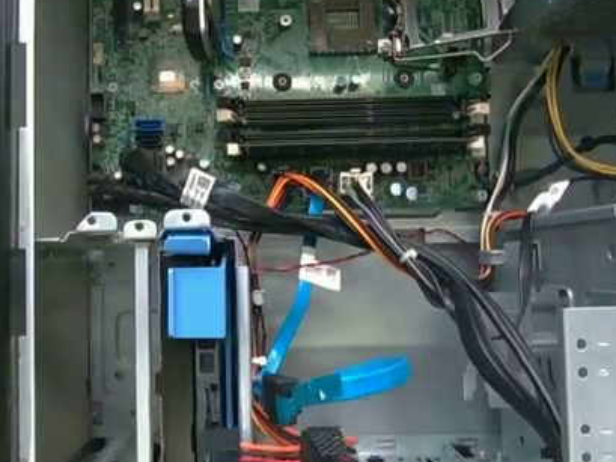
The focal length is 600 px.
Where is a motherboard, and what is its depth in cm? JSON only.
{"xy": [292, 5], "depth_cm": 37.1}
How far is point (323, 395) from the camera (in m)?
0.260
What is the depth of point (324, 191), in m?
0.318
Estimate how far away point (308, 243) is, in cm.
32.0
